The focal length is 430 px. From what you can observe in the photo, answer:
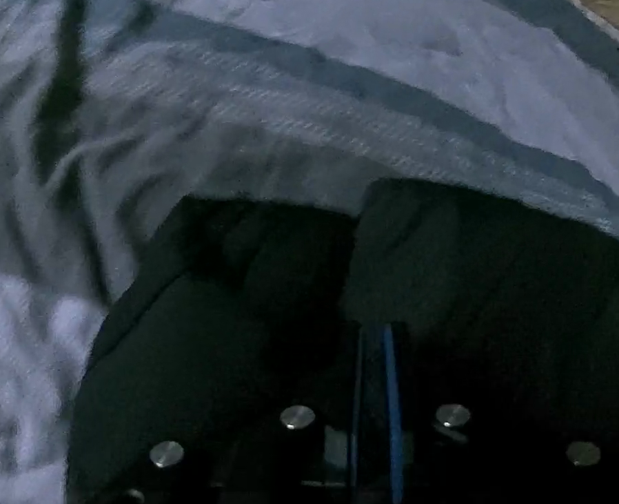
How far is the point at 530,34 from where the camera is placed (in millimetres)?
553

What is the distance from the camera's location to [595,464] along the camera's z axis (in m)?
0.06

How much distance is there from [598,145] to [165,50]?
0.57m

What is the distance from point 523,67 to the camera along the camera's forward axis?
49.7cm

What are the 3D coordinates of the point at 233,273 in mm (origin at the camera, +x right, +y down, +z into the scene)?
(-36, 10, 198)

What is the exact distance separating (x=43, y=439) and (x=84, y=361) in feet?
0.18

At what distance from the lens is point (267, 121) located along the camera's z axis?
0.32 meters

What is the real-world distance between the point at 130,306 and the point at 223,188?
0.414 ft

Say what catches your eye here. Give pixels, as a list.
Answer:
- large black padded jacket [518, 310]

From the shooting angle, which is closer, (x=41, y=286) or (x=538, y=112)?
(x=41, y=286)

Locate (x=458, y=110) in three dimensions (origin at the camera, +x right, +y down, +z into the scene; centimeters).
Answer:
(15.5, -14.9, 40.8)

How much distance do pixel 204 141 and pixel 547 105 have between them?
451 millimetres

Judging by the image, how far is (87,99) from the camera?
0.28m

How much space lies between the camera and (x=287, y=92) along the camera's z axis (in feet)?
1.10

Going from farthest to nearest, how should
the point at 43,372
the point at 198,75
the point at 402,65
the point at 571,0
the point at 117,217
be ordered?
the point at 571,0 > the point at 402,65 > the point at 198,75 > the point at 117,217 > the point at 43,372

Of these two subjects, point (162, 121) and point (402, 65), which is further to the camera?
point (402, 65)

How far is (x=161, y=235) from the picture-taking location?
0.20 metres

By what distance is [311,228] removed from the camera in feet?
0.75
